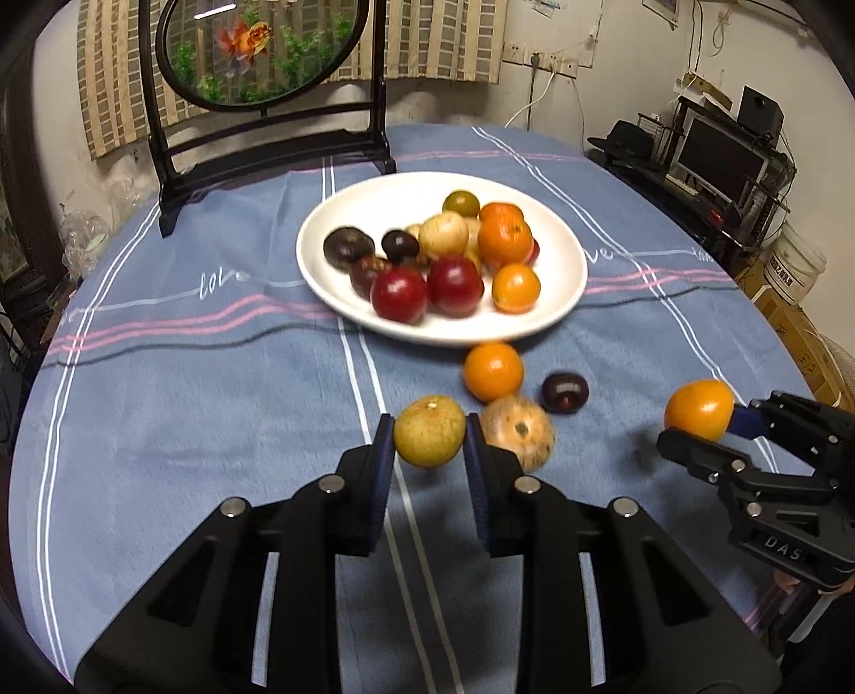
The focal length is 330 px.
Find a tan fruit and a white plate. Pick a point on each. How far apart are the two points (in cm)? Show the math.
Tan fruit: at (432, 425), depth: about 10.7 cm
White plate: at (384, 203), depth: about 33.4 cm
Gap in the image plane: about 18.2 cm
Depth gap = 33.4 - 10.7 = 22.7 cm
Straight-line distance = sqrt(gap in the image plane^2 + depth gap^2) = sqrt(18.2^2 + 22.7^2) = 29.1 cm
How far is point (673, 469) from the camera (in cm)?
16.9
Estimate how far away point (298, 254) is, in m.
0.240
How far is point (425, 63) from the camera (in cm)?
75.0
